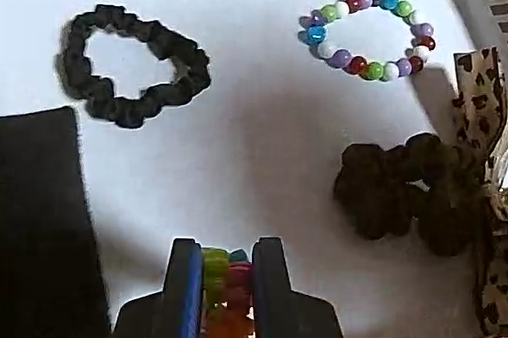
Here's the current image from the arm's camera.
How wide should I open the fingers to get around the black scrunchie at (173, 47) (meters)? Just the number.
0.07
